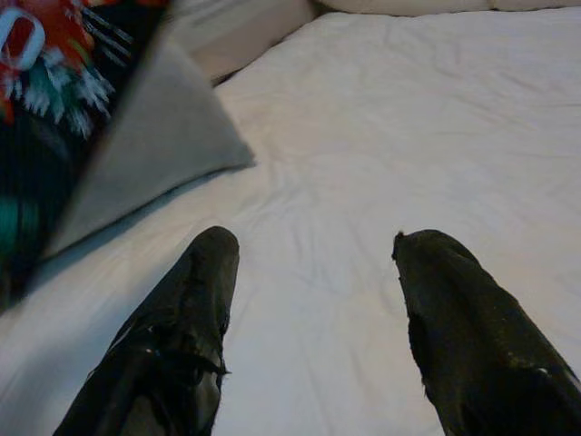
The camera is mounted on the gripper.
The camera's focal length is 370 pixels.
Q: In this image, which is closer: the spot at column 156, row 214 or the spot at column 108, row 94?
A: Of the spot at column 156, row 214 and the spot at column 108, row 94, the one in front from the camera's view is the spot at column 108, row 94.
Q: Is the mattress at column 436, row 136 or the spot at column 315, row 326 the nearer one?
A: In this photo, of the mattress at column 436, row 136 and the spot at column 315, row 326, the one closer to the camera is the spot at column 315, row 326.
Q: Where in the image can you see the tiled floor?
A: I can't see the tiled floor here.
